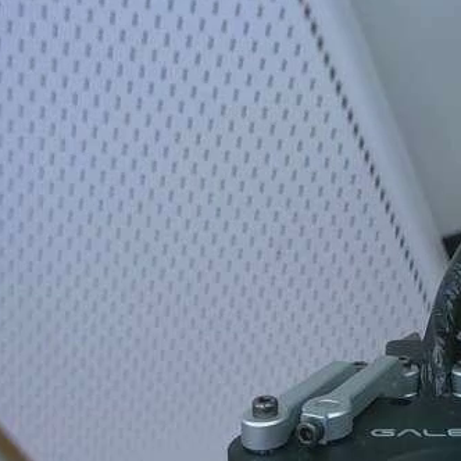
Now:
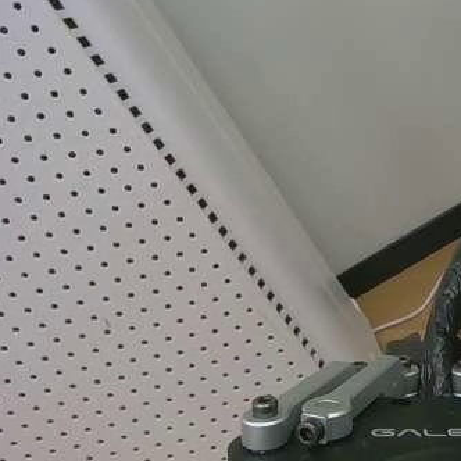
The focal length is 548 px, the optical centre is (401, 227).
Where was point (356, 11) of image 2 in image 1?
out of view
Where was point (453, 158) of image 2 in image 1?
out of view
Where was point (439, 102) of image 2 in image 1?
out of view
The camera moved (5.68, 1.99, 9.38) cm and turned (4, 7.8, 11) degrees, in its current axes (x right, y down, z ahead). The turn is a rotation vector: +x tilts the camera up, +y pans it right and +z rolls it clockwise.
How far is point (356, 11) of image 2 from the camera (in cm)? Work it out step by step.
Same point in image 1: out of view, so can't triangulate
Depth ≈ 89.4 cm
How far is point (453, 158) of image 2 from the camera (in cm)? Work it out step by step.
Same point in image 1: out of view, so can't triangulate
Depth ≈ 101.3 cm
